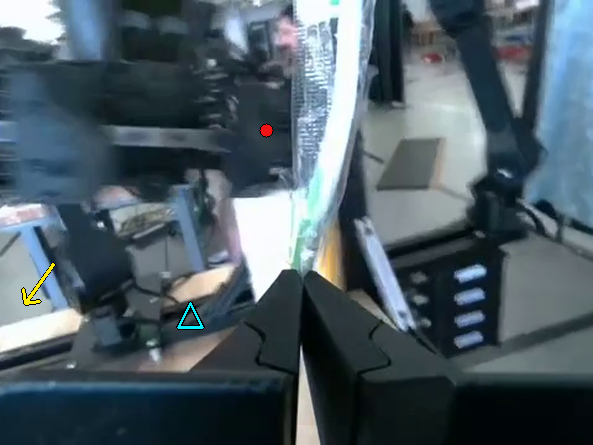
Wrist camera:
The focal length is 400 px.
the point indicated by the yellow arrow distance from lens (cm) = 245.0
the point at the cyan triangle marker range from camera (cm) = 56.4
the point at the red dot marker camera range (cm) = 20.5
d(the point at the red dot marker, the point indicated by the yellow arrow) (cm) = 291.0
